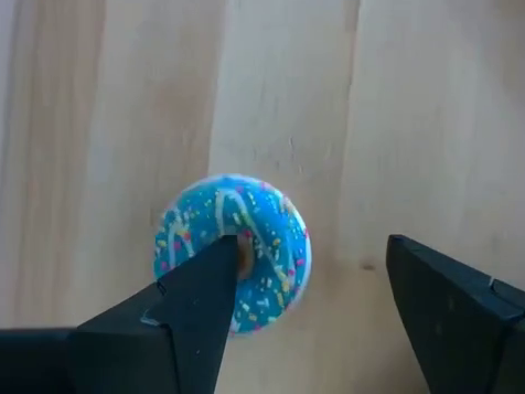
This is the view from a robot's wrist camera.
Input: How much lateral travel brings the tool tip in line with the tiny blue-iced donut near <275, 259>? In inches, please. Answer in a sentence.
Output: Seen from the wrist camera, the tiny blue-iced donut near <275, 259> is offset from the fingertips by 0.5 inches left.
